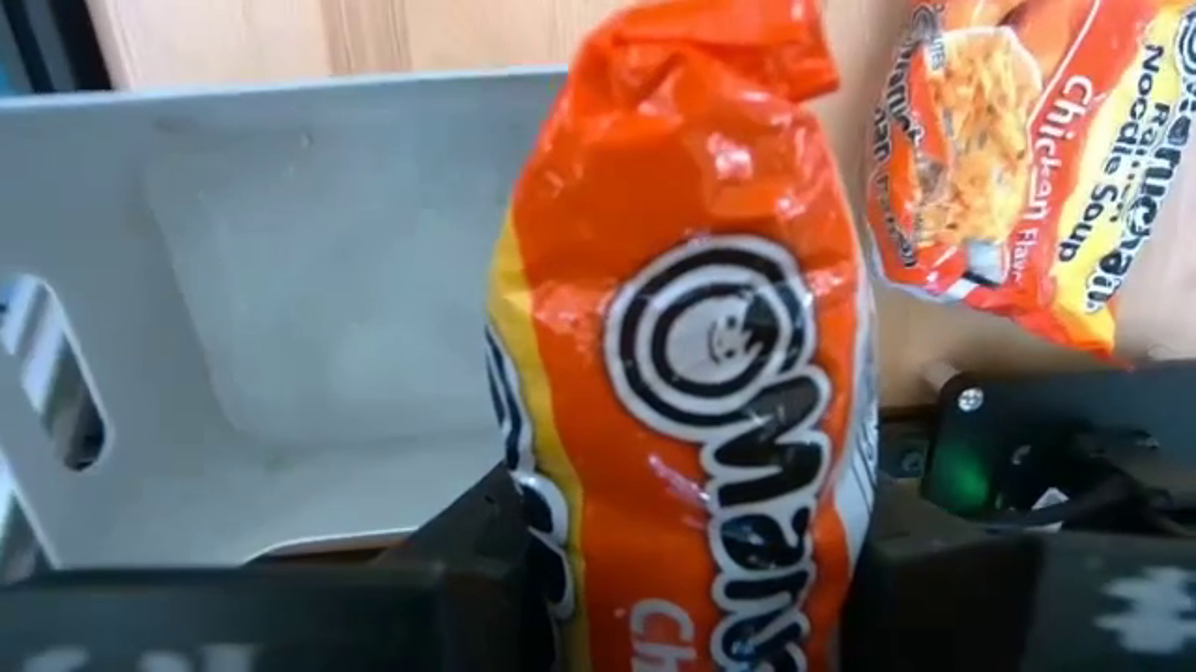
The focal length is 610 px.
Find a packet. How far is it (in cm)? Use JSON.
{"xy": [683, 364], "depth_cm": 5.8}
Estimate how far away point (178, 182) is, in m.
0.193
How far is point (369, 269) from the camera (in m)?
0.214
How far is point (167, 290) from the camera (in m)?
0.203
